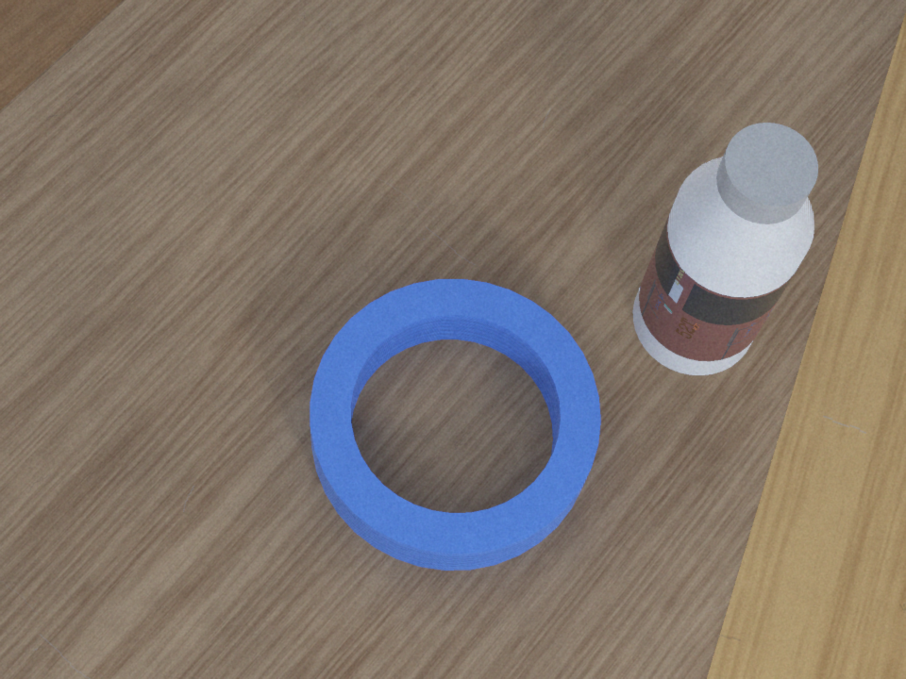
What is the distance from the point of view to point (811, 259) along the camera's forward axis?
0.65 m

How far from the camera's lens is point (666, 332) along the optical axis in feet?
1.98

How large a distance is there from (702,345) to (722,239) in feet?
0.23

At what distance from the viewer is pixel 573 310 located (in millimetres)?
633

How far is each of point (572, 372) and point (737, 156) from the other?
0.12m

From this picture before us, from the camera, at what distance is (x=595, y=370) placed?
625 mm

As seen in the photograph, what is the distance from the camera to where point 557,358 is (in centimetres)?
59.9

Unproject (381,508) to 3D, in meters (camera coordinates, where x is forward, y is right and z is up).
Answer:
(0.574, -0.025, -0.060)

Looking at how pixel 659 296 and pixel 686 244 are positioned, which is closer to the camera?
pixel 686 244

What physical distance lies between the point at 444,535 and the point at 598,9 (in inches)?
9.66

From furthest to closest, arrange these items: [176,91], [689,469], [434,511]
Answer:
[176,91], [689,469], [434,511]

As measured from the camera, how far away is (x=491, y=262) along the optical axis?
0.64 meters

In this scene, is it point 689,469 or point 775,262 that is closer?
point 775,262

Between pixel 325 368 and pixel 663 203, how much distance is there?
6.23 inches

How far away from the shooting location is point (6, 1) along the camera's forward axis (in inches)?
65.91

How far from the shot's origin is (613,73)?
0.68 metres

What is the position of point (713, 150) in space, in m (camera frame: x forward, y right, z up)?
(0.664, 0.106, 0.077)
